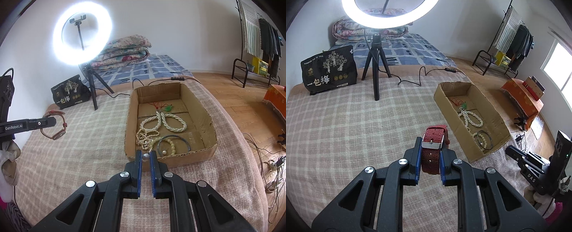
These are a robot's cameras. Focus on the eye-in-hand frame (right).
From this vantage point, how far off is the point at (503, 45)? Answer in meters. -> Around 1.388 meters
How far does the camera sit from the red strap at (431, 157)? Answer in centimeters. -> Around 9.8 centimeters
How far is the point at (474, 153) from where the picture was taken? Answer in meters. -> Around 0.240 meters
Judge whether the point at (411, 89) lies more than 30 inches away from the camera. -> No
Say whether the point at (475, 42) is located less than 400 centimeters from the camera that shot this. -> Yes
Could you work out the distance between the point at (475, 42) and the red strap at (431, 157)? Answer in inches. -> Around 88.4 inches
